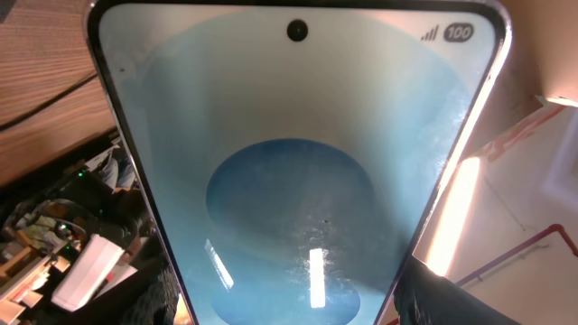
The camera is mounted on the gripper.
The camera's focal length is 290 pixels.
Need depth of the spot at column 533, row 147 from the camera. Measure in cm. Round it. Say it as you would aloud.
Two hundred thirty-seven centimetres.

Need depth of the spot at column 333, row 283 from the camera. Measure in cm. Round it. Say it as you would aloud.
Nine centimetres.

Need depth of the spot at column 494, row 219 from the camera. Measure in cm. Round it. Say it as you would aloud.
Two hundred twenty-seven centimetres.

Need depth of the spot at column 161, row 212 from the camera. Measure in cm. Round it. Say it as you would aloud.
Eight centimetres.

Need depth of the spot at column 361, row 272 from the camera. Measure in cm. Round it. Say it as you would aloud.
Nine centimetres.

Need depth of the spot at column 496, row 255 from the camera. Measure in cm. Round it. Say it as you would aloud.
Two hundred sixteen centimetres.

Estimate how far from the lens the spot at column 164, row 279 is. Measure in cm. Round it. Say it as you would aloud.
Eight centimetres.

